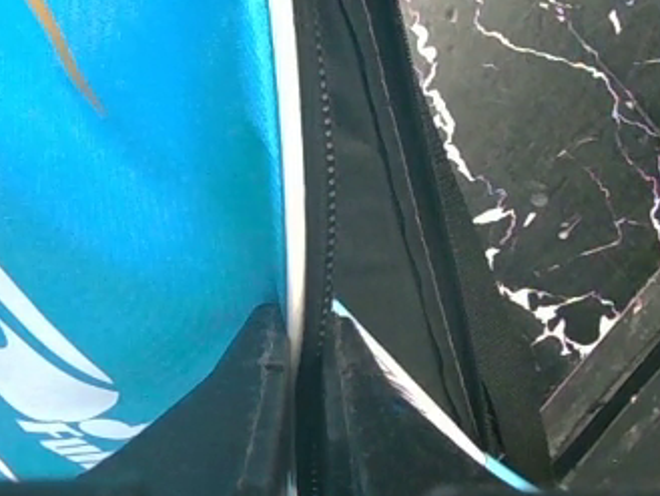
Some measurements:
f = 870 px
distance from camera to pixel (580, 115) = 0.320 m.
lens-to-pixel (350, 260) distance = 0.308 m.
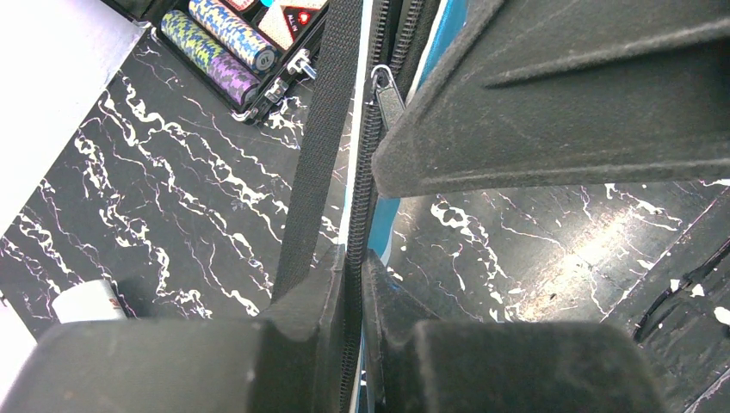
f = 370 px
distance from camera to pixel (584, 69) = 0.072 m.
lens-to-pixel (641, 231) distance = 0.364 m.
